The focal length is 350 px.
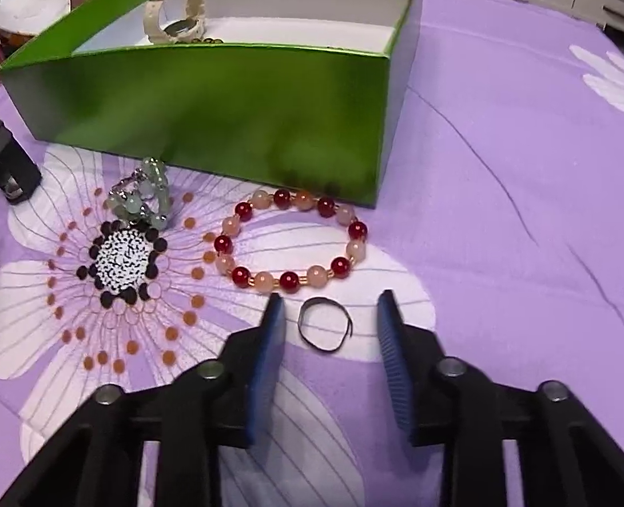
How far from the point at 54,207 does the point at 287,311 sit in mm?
159

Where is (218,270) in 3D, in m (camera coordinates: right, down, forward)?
(-0.038, 0.007, 0.142)

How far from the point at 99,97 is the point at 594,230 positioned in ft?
0.878

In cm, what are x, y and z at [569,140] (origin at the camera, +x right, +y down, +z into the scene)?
(16.6, -6.8, 17.4)

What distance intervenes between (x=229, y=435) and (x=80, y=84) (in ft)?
0.582

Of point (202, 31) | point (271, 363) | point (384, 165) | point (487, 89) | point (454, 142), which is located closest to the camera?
point (271, 363)

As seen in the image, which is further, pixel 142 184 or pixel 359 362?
pixel 142 184

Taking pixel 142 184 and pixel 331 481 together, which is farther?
pixel 142 184

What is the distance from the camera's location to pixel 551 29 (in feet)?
0.900

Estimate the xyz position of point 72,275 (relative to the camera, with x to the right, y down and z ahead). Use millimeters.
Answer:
(-119, 15, 147)

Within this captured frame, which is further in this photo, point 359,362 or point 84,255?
point 84,255

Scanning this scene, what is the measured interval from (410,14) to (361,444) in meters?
0.176

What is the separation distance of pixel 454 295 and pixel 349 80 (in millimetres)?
90

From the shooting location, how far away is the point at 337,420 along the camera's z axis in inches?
4.39

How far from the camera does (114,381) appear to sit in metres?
0.121

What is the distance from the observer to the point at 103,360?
12.5 centimetres

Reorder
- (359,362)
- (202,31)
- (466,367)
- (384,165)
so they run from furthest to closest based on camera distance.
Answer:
(202,31), (384,165), (359,362), (466,367)

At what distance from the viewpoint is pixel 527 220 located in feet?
0.480

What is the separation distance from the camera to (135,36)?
0.272 metres

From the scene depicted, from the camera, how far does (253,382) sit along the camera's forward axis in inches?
3.17

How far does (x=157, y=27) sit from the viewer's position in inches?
8.73

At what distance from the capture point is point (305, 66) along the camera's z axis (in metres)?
0.103

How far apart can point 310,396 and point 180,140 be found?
0.127m
